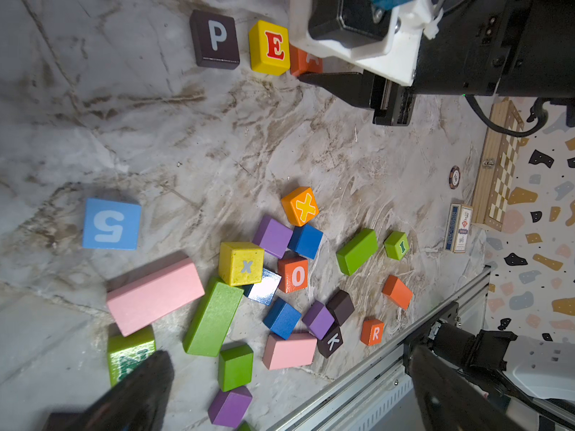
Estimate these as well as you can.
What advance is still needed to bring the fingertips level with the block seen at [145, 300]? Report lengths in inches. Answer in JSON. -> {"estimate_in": 2.8}
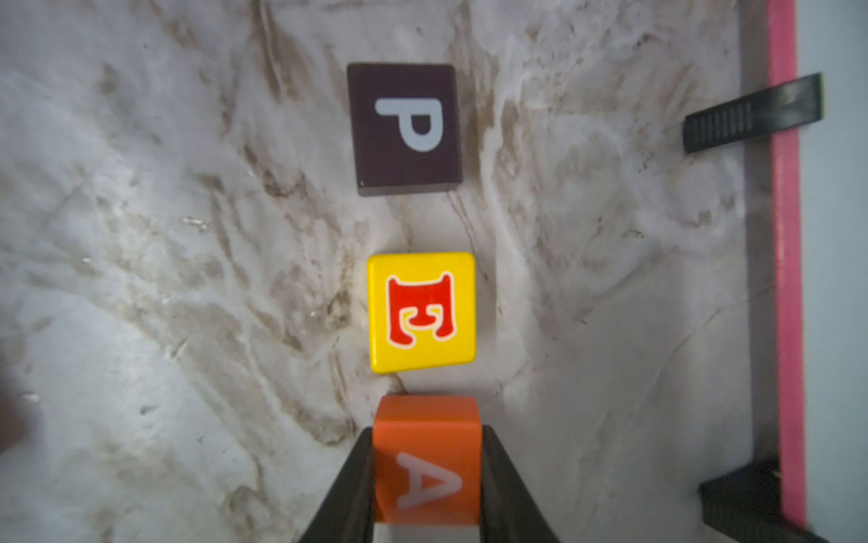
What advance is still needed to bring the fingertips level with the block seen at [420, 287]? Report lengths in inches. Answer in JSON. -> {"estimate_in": 0.3}
